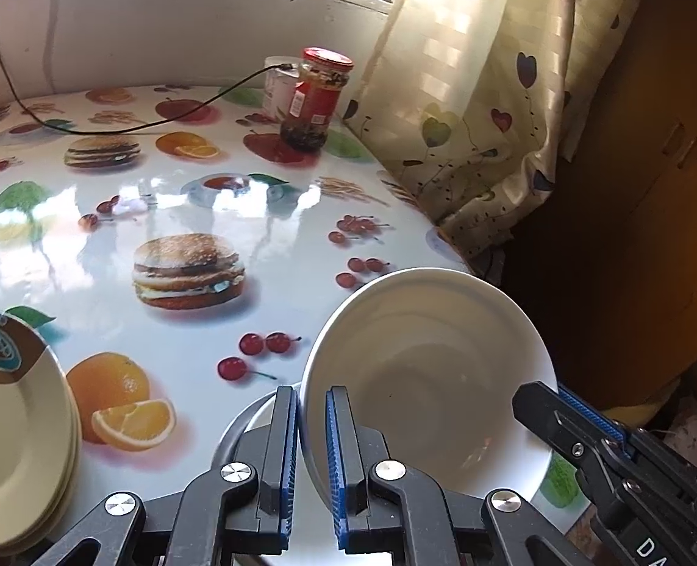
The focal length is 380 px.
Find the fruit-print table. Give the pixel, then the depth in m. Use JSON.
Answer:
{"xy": [188, 199], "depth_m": 0.340}

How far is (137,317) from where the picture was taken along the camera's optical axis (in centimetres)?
23.9

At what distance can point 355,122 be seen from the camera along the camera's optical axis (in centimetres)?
62.3

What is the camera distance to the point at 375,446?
0.291 feet

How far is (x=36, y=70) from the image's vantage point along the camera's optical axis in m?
0.354

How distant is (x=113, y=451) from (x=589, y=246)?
1.045 metres

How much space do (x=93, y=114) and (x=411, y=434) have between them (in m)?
0.537

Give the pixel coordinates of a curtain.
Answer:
[480, 77]

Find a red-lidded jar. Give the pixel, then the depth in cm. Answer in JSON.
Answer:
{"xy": [318, 95], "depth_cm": 42.6}

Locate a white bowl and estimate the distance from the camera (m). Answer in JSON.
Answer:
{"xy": [425, 376], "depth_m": 0.163}

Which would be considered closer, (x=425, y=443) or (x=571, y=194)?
(x=425, y=443)

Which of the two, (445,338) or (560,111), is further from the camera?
(560,111)

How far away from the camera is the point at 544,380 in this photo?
0.476 ft

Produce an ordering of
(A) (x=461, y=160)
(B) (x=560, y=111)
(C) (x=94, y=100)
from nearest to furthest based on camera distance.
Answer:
(C) (x=94, y=100), (B) (x=560, y=111), (A) (x=461, y=160)

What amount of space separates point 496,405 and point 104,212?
1.130 feet

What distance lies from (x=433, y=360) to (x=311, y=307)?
0.525 ft

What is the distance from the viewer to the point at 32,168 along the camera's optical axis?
0.289 meters

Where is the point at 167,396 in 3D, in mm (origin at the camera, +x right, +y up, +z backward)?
(-116, -73, -213)

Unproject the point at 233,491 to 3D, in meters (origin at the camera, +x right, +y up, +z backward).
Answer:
(-0.023, -0.044, -0.067)

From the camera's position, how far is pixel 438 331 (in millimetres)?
161

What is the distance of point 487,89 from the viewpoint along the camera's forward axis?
60.9 cm
